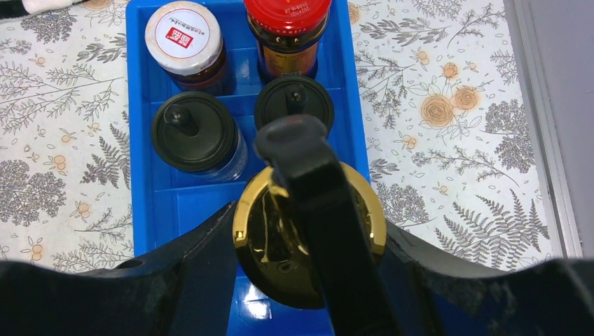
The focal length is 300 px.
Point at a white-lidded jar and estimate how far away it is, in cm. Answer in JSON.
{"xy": [184, 41], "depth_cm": 24.6}
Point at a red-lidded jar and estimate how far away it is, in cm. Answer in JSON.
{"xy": [287, 22], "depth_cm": 21.3}
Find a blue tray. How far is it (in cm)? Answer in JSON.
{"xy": [176, 202], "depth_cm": 31.6}
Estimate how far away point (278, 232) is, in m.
0.11
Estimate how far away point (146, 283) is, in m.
0.06
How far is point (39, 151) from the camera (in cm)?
32.7
